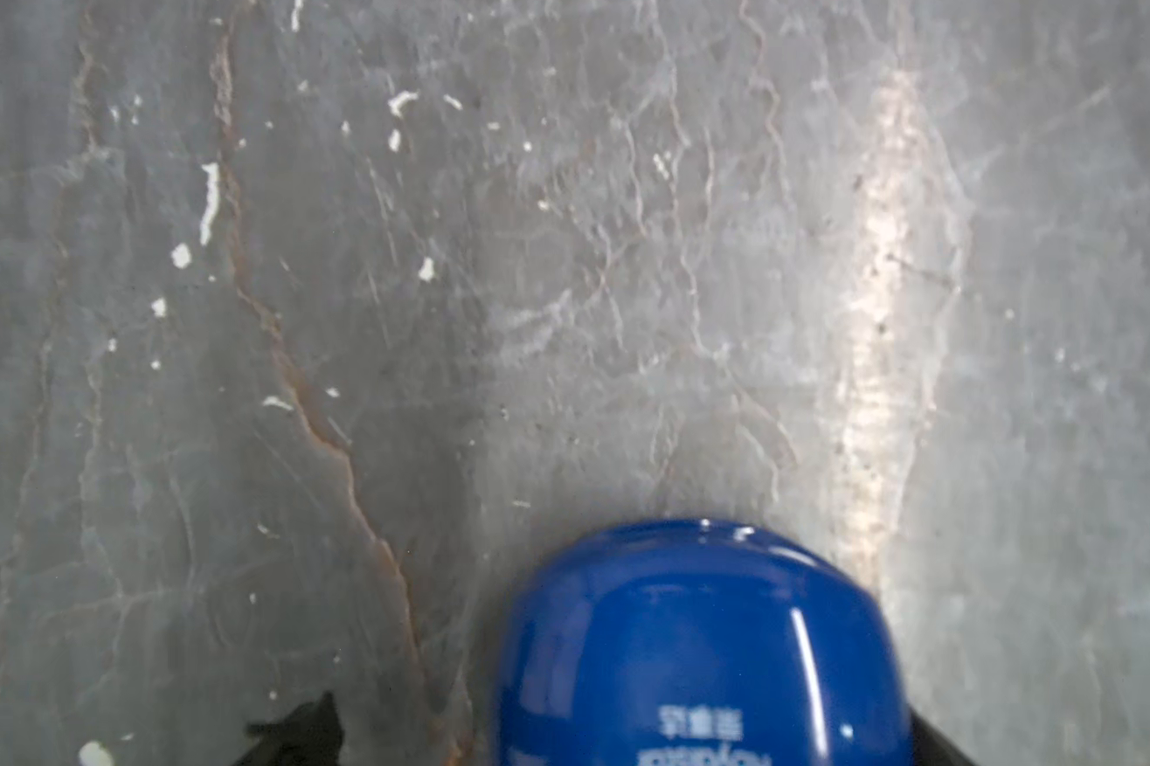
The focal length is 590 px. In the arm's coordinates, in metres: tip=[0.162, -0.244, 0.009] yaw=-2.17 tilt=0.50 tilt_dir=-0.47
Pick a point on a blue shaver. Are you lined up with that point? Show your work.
Blue shaver: pixel (701, 728)
Where the gripper would land: (596, 726)
Offset right in the image ~ 0.014 m
Offset up in the image ~ 0.013 m
Image right, in the arm's axes = (cos(yaw), sin(yaw)) = (cos(-2.17), sin(-2.17)) = (-0.564, -0.826)
Image up, in the arm's axes = (-sin(yaw), cos(yaw)) = (0.826, -0.564)
Move = offset right * image right + offset up * image up = 0.014 * (-0.564, -0.826) + 0.013 * (0.826, -0.564) = (0.003, -0.019) m
Goal = tip + move = (0.162, -0.244) + (0.003, -0.019) = (0.165, -0.263) m
Length of the move = sqrt(0.003**2 + (-0.019)**2) = 0.019 m
Lined up (within 0.02 m)? 0.019 < 0.02, so yes
